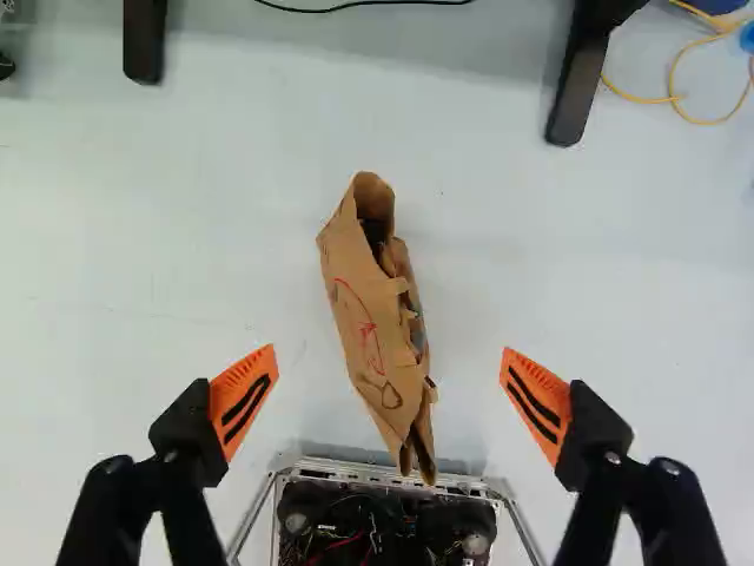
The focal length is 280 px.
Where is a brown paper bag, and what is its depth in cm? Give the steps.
Location: (370, 283)
Edge pixels: (347, 190), (413, 457)
Span in pixels = √((413 − 347)² + (457 − 190)²) = 275 px
Real span ≈ 34.8 cm
Depth = focal length × real span ÷ span in pixels = 280 × 34.8 ÷ 275 = 35.4 cm
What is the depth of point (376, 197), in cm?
34.1
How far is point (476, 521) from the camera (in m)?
0.602
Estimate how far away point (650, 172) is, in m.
0.604
